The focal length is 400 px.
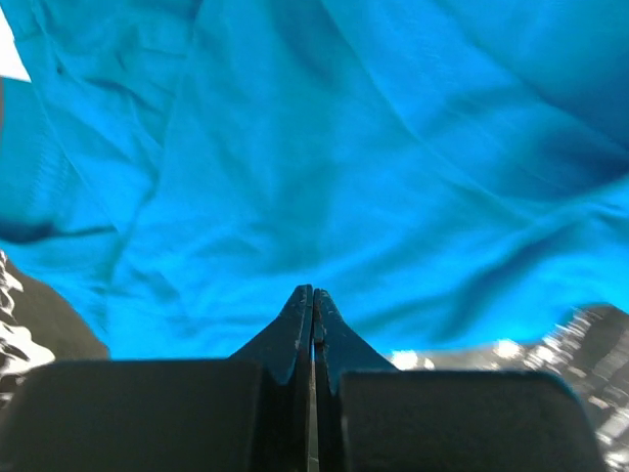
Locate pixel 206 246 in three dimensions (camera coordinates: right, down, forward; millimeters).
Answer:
(-47, 4, 174)

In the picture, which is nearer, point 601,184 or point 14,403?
point 14,403

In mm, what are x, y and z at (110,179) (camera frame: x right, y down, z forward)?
(-79, -22, 155)

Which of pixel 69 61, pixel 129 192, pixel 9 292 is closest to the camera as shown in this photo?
pixel 69 61

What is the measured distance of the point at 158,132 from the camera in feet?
0.48

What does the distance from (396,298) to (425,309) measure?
19 mm

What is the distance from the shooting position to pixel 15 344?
20.0cm

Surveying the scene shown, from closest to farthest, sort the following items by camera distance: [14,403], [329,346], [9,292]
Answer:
[14,403], [329,346], [9,292]

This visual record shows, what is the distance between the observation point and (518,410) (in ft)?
0.10

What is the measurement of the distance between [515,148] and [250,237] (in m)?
0.12

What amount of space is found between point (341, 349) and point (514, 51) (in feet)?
0.41

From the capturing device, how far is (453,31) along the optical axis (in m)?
0.14

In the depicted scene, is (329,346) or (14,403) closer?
(14,403)

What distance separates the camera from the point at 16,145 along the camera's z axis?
5.75 inches

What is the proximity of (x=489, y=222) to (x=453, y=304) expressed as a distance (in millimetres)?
48

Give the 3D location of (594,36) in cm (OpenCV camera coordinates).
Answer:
(10.0, -7.1, 14.0)

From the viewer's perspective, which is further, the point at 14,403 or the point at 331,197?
the point at 331,197

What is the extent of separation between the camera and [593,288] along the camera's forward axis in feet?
0.63

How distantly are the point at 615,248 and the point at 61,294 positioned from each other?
25.6 centimetres

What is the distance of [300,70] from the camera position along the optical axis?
0.14 metres

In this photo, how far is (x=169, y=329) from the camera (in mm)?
202

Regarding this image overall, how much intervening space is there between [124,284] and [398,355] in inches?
5.91

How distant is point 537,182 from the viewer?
17.0 cm
